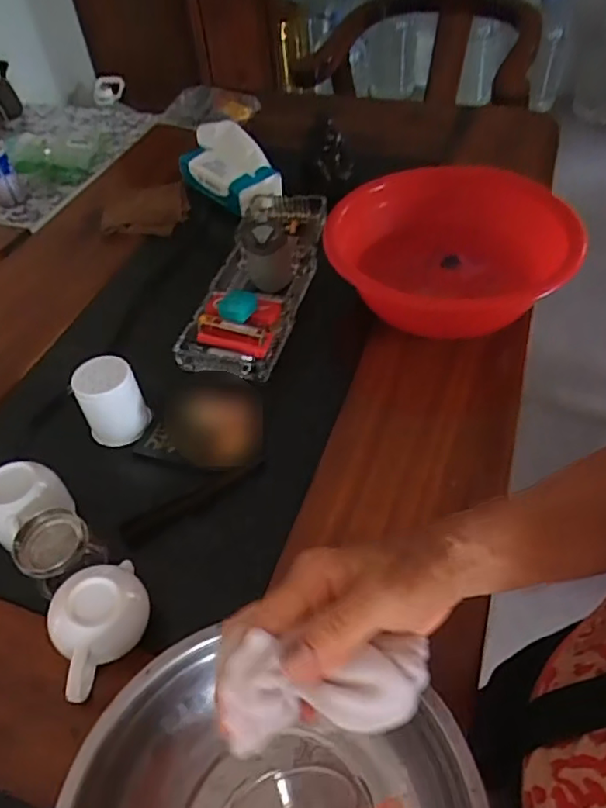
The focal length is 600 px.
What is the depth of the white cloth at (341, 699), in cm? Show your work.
Endpoints: (217, 684), (428, 684)
True size ≈ 9.3 cm
Apparent size = 428 − 217 = 211 px
Distance = focal length × true size / apparent size = 600 × 9.3 / 211 = 26.4 cm
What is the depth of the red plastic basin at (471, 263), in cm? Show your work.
Endpoints: (323, 247), (586, 247)
True size ≈ 33.4 cm
Apparent size = 586 − 323 = 263 px
Distance = focal length × true size / apparent size = 600 × 33.4 / 263 = 76.2 cm
